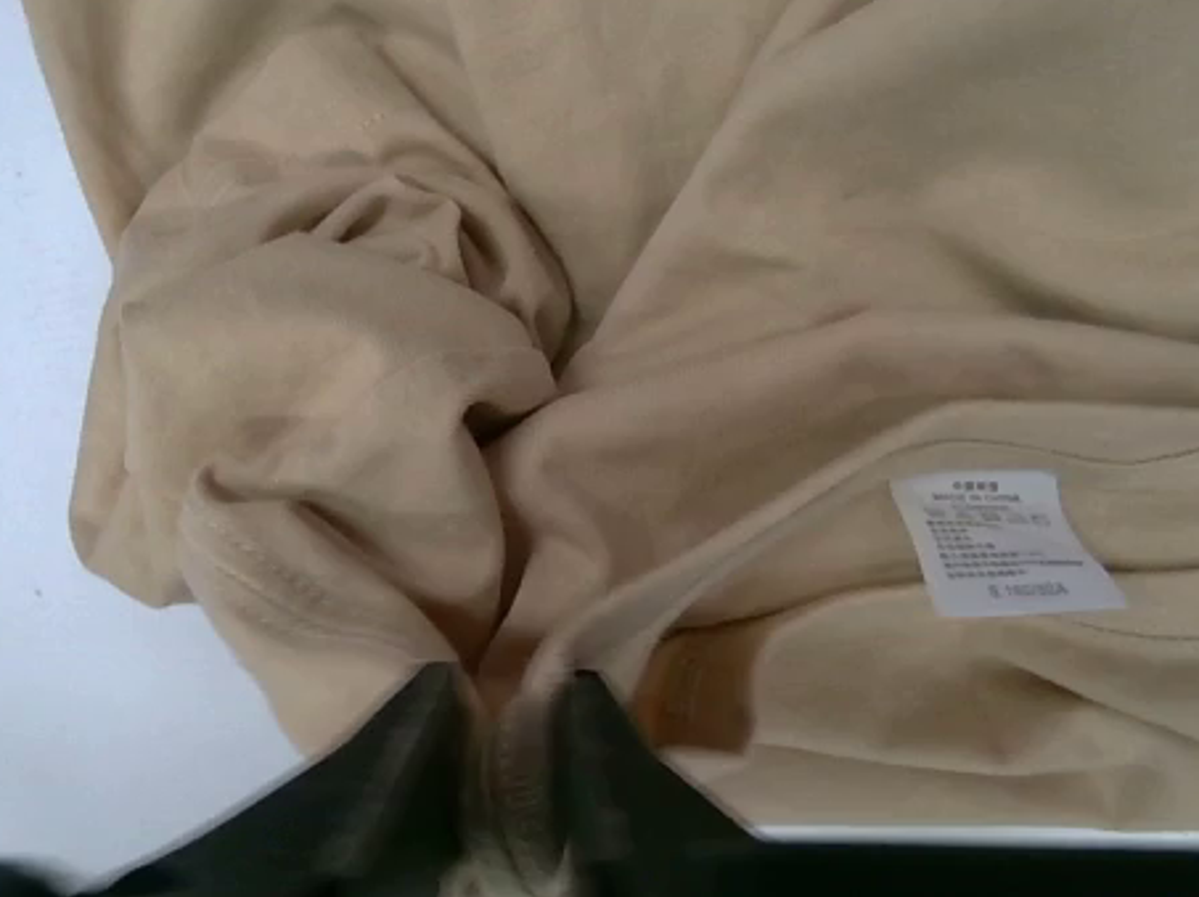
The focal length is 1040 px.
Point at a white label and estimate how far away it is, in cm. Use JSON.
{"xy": [996, 546], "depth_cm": 18.5}
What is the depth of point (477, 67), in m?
0.19
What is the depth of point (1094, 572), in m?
0.18
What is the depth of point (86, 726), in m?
0.31
